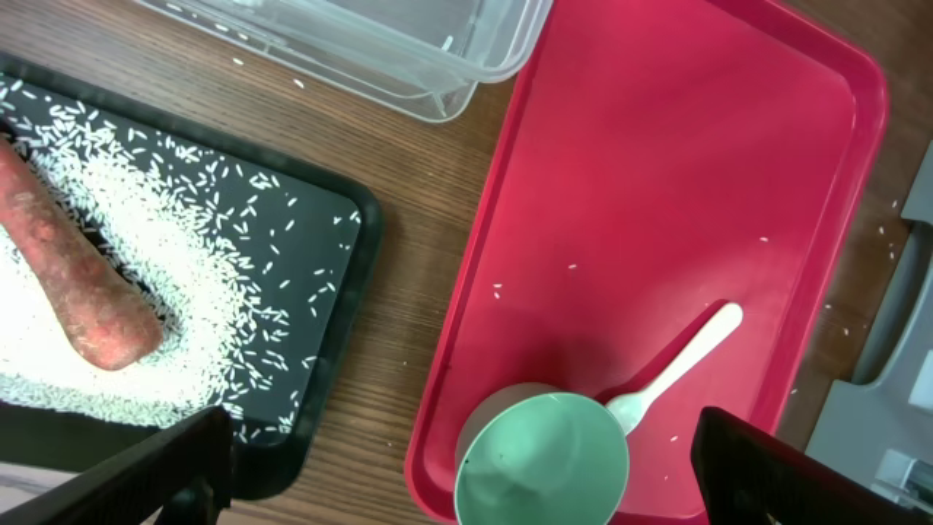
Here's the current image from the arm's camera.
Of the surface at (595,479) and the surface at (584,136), the surface at (595,479) is higher.
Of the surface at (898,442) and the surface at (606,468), the surface at (606,468) is lower.
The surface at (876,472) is 2 inches above the tabletop.
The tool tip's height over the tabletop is 8 inches.
